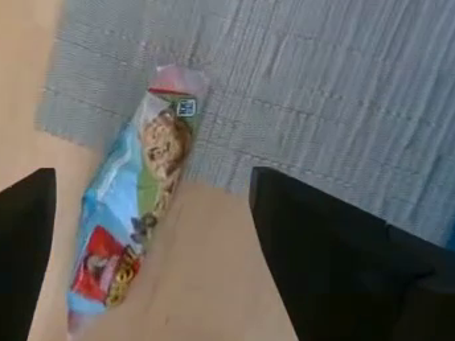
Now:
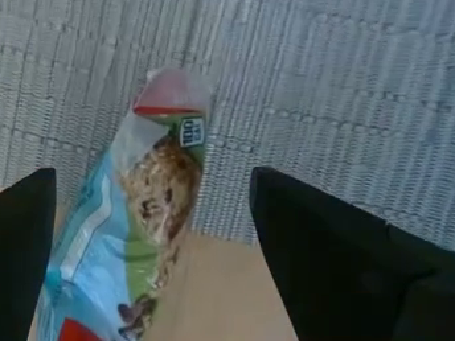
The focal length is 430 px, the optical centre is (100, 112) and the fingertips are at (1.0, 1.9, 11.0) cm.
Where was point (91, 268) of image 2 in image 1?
[115, 193]
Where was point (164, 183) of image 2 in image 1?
[165, 138]
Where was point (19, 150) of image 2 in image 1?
[75, 112]
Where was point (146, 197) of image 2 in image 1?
[152, 146]
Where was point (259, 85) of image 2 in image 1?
[243, 81]
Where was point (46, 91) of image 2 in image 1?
[96, 74]
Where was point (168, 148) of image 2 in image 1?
[169, 116]
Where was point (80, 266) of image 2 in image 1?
[108, 191]
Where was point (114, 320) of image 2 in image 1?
[128, 228]
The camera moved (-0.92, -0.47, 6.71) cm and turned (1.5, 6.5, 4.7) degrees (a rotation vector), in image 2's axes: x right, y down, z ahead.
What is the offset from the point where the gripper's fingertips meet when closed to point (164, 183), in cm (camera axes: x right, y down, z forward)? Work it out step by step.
Same point in image 1: (165, 138)
Lens distortion: small
With the camera's turn undone = (165, 138) rotated by (-1.5, -6.5, -4.7) degrees = (118, 146)
Disparity in x = 118 - 164 = -46 px
Pixels from centre = 118 - 100 = 18 px
Depth = (focal length * move right - pixels from centre * move ahead) / disparity = (430 * (-0.92) - 18 * 6.71) / (-46) = (-395.6 - 120.78) / (-46) = -516.38 / (-46) = 11.2 cm
Right of the camera = (x - centre x) * depth / focal length = (164 - 100) * 11.2 / 430 = 1.7 cm
Down from the camera = (y - centre y) * depth / focal length = (183 - 112) * 11.2 / 430 = 1.8 cm
Offset = (right, down, depth) - fingertips = (1.7, 1.8, 11.2) - (1.0, 1.9, 11.0) = (0.7, -0.1, 0.2) cm
Between the fingers? yes
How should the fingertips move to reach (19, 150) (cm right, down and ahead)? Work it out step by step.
Same point in image 1: (75, 112)
Lens distortion: small
With the camera's turn undone = (75, 112) rotated by (-1.5, -6.5, -4.7) degrees = (26, 127)
Disparity in y = 127 - 150 = -23 px
Pixels from centre = 127 - 112 = 15 px
Depth = (focal length * move down - pixels from centre * move ahead) / disparity = (430 * (-0.47) - 15 * 6.71) / (-23) = (-202.1 - 100.65) / (-23) = -302.75 / (-23) = 13.2 cm
Right of the camera = (x - centre x) * depth / focal length = (19 - 100) * 13.2 / 430 = -2.5 cm
Down from the camera = (y - centre y) * depth / focal length = (150 - 112) * 13.2 / 430 = 1.2 cm
Offset = (right, down, depth) - fingertips = (-2.5, 1.2, 13.2) - (1.0, 1.9, 11.0) = (-3.5, -0.7, 2.2) cm
Between the fingers? no
